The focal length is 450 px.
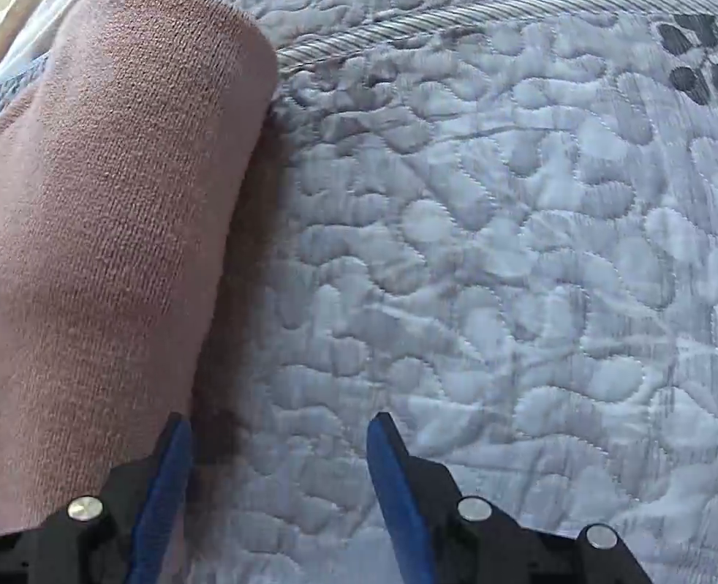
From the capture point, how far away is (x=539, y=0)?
176 millimetres

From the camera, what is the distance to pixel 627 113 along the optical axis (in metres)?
0.15

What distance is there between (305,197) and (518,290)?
0.358 feet

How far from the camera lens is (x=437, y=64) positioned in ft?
0.64

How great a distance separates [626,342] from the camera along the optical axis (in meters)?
0.13

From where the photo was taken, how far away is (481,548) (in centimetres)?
6.9

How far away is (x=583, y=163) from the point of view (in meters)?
0.15

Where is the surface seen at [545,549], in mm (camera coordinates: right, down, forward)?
(40, 49, 74)

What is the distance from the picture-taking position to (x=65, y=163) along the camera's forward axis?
0.14 metres

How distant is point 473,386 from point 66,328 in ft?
0.47

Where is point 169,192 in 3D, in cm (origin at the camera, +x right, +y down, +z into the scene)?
(-6.8, -3.7, 15.1)

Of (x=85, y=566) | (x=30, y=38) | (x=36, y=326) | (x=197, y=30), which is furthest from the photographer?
(x=30, y=38)

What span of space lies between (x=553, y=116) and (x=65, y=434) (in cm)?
22.4

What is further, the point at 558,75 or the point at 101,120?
the point at 558,75

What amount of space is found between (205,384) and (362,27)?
209 millimetres

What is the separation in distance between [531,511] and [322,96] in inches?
8.31

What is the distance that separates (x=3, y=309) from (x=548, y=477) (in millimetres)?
206

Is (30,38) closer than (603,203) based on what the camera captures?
No

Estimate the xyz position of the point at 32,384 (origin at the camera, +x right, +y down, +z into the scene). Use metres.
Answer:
(-0.120, 0.034, 0.132)

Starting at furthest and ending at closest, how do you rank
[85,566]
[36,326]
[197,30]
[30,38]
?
[30,38], [197,30], [36,326], [85,566]

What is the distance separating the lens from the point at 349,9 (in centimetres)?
22.7

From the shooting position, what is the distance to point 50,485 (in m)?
0.12

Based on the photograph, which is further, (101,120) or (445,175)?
(445,175)
